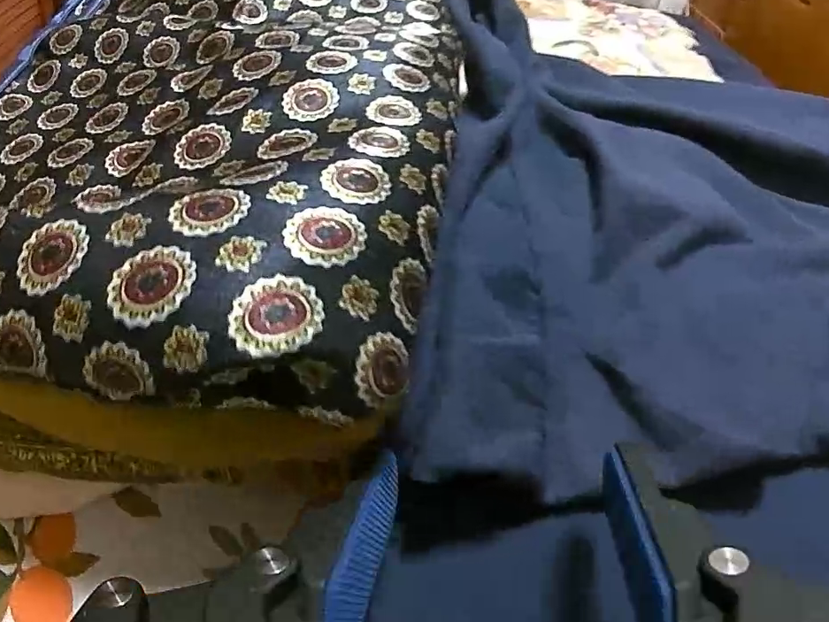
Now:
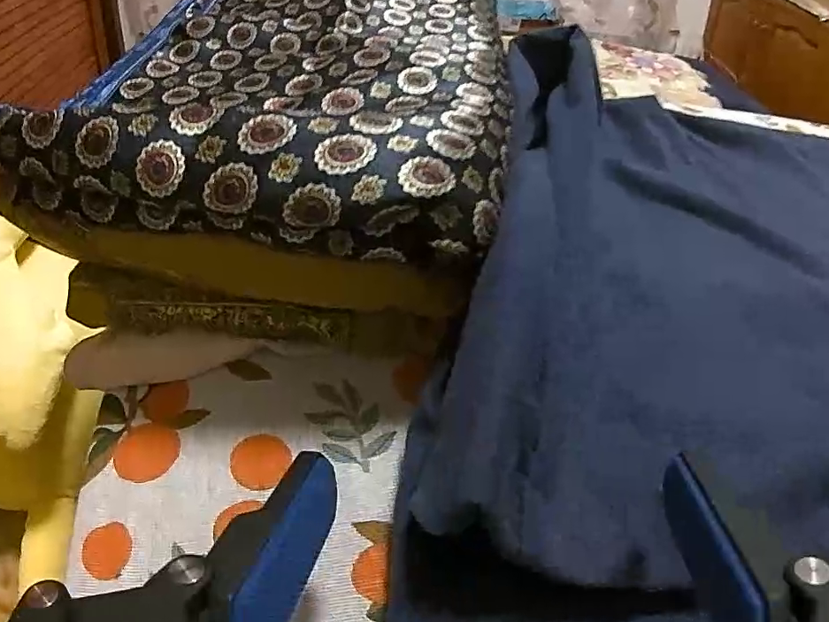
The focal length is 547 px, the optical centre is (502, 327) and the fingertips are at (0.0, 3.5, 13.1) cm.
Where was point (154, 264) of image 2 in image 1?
out of view
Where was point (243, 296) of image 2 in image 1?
[91, 446]
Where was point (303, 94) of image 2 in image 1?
[159, 134]
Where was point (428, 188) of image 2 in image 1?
[275, 342]
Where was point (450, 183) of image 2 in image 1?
[313, 324]
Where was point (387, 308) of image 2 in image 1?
[269, 462]
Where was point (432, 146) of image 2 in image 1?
[290, 248]
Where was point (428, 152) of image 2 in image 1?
[281, 265]
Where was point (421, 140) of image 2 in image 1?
[273, 239]
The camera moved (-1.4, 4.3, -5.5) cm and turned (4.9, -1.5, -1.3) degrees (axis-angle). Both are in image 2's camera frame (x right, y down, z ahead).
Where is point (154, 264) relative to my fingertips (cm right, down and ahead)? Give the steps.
Match in image 1: out of view, so can't triangulate
Depth by eye ≈ 14.1 cm
Right of the camera ≈ -10.6 cm
Down from the camera ≈ -1.9 cm
From the fingertips = (right, down, depth) − fingertips = (-10.6, -1.9, 14.1) − (0.0, 3.5, 13.1) = (-10.6, -5.4, 1.0) cm
Between the fingers? no
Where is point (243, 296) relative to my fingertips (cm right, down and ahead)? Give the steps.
Match in image 1: (91, 446)
Lens distortion: too large to triangulate
Depth by eye ≈ 15.1 cm
Right of the camera ≈ -7.8 cm
Down from the camera ≈ -0.9 cm
From the fingertips = (right, down, depth) − fingertips = (-7.8, -0.9, 15.1) − (0.0, 3.5, 13.1) = (-7.8, -4.4, 2.0) cm
Between the fingers? no
